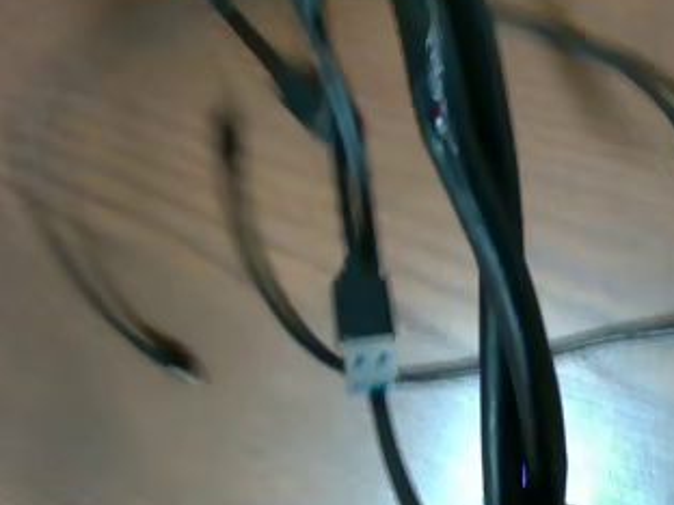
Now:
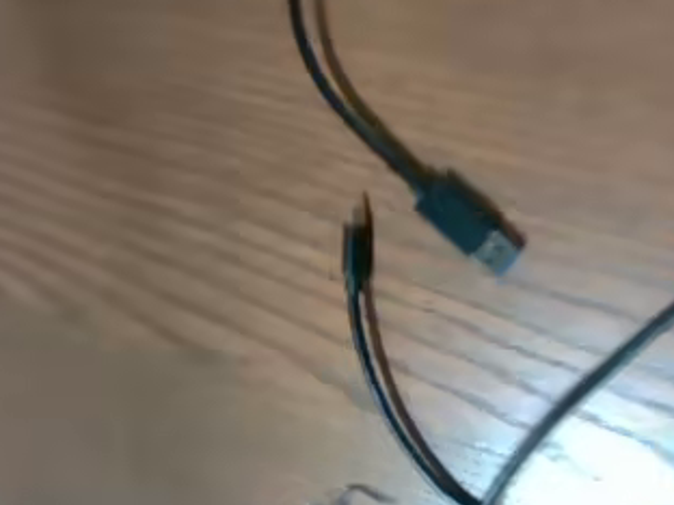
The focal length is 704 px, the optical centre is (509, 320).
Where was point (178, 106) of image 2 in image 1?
[77, 1]
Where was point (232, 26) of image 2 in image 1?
out of view
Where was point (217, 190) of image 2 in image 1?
[116, 82]
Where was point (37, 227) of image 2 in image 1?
out of view
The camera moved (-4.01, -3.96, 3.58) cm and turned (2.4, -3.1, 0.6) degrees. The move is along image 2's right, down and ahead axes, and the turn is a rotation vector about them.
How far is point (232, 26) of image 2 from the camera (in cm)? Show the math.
In image 1: out of view, so can't triangulate
Estimated depth: about 28.5 cm
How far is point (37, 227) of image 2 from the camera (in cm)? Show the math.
In image 1: out of view, so can't triangulate
Estimated depth: about 34.4 cm
